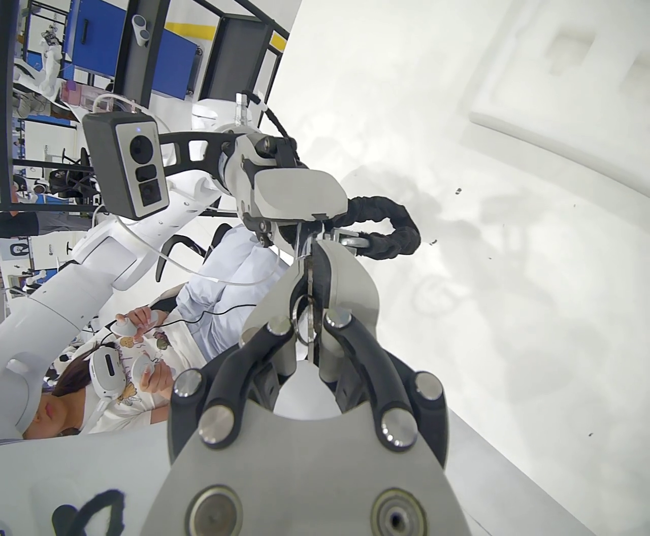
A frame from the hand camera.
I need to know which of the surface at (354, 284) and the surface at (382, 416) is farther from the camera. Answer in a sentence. The surface at (354, 284), it's more distant.
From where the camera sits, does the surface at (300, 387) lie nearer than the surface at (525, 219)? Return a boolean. false
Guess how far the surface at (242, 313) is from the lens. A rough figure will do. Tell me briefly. Roughly 771 millimeters from the viewpoint.
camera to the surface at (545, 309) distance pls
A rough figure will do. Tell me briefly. About 303 millimeters from the camera.
